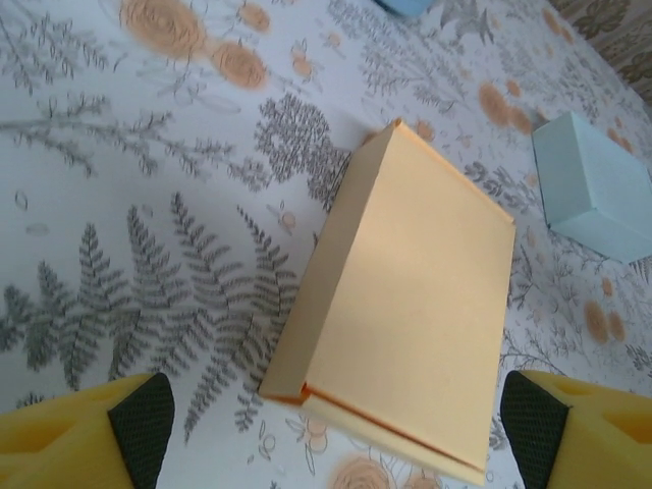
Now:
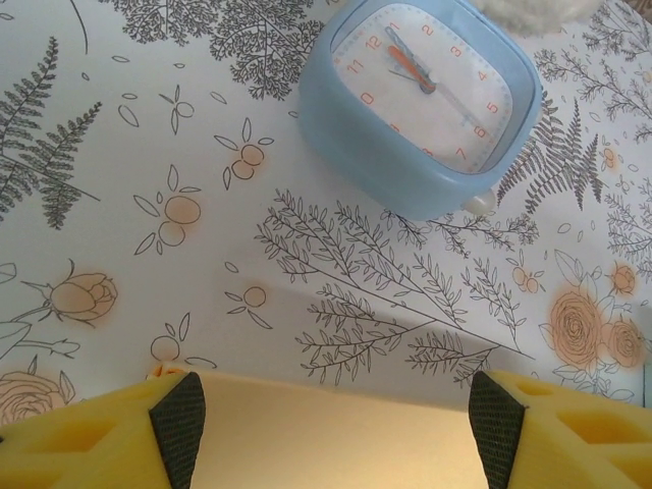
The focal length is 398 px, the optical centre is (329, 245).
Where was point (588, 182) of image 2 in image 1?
[485, 32]
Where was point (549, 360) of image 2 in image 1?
[483, 116]
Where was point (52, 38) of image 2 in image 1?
out of view
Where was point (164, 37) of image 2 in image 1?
out of view
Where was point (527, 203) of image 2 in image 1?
[456, 33]
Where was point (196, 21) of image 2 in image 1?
out of view
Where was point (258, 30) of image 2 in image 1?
out of view
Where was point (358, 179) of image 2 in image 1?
out of view
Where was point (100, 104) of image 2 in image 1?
out of view
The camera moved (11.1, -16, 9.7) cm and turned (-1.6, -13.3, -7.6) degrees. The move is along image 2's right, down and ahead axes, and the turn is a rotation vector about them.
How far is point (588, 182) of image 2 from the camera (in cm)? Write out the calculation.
Same point in image 1: (485, 32)
Lens distortion: small
Corrected for the turn = (485, 32) rotated by (1.6, 13.3, 7.6) degrees = (642, 18)
Shift in y = 18 - 182 = -164 px
Pixels from centre = 18 - 245 = -227 px
Depth = (focal length · move down - pixels from centre · move ahead) / shift = (398 · (-16) - (-227) · 9.7) / (-164) = (-6368 - (-2201.9)) / (-164) = -4166.1 / (-164) = 25.4 cm
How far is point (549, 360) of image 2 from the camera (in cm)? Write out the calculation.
Same point in image 1: (483, 116)
Lens distortion: small
Corrected for the turn = (483, 116) rotated by (1.6, 13.3, 7.6) degrees = (624, 116)
Shift in y = 116 - 360 = -244 px
Pixels from centre = 116 - 245 = -129 px
Depth = (focal length · move down - pixels from centre · move ahead) / shift = (398 · (-16) - (-129) · 9.7) / (-244) = (-6368 - (-1251.3)) / (-244) = -5116.7 / (-244) = 21.0 cm
